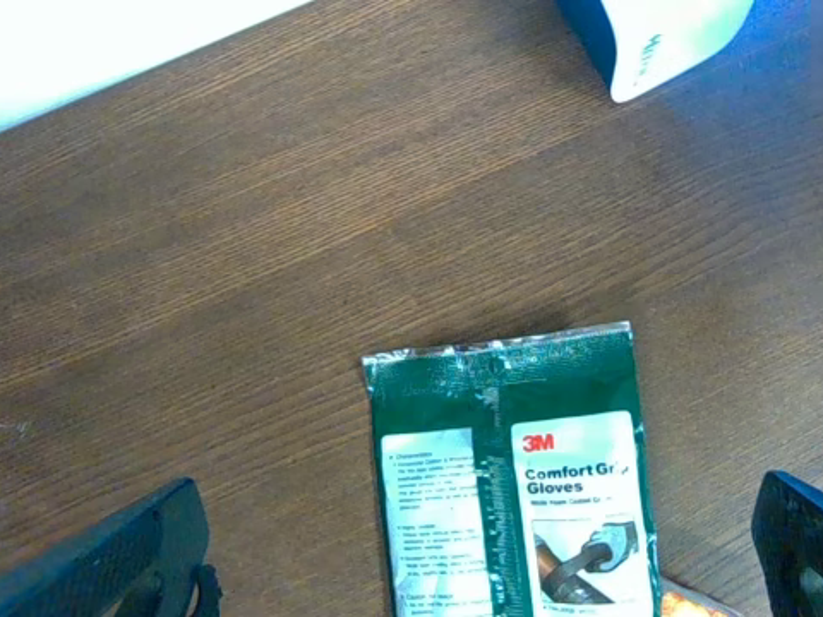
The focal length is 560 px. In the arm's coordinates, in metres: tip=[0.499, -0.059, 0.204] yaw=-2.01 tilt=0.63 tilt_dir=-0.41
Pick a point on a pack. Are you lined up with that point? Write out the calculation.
Pack: at (516, 472)
Spot straight below the gripper: (488, 440)
Gap right in the picture ≈ 0.015 m
Gap up in the picture ≈ -0.015 m
Picture right, in the arm's axes = (cos(yaw), sin(yaw)) = (cos(-2.01), sin(-2.01)) = (-0.425, -0.905)
Picture up, in the arm's axes = (-sin(yaw), cos(yaw)) = (0.905, -0.425)
Move = gap right × picture right + gap up × picture up = 0.015 × (-0.425, -0.905) + (-0.015) × (0.905, -0.425) = (-0.020, -0.007) m
Target = tip + move = (0.499, -0.059) + (-0.020, -0.007) = (0.479, -0.066) m
Distance to move = √((-0.020)² + (-0.007)²) = 0.021 m
Lined up (within 0.02 m)? 0.021 ≥ 0.02, so no
